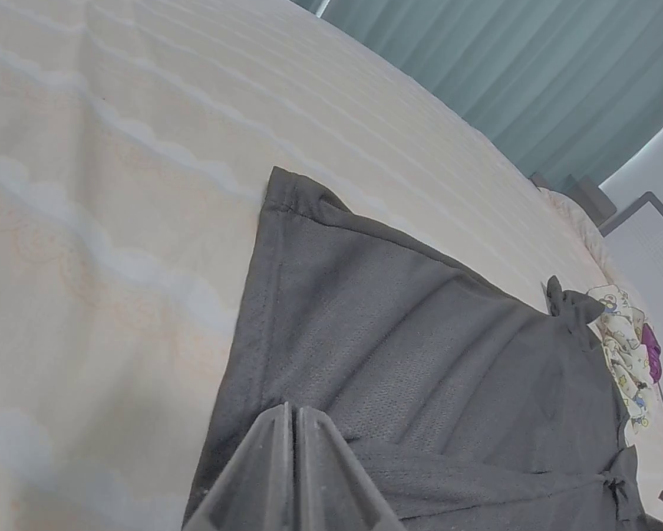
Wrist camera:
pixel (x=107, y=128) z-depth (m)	0.14
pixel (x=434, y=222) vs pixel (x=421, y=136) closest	pixel (x=434, y=222)
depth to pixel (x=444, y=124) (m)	0.73
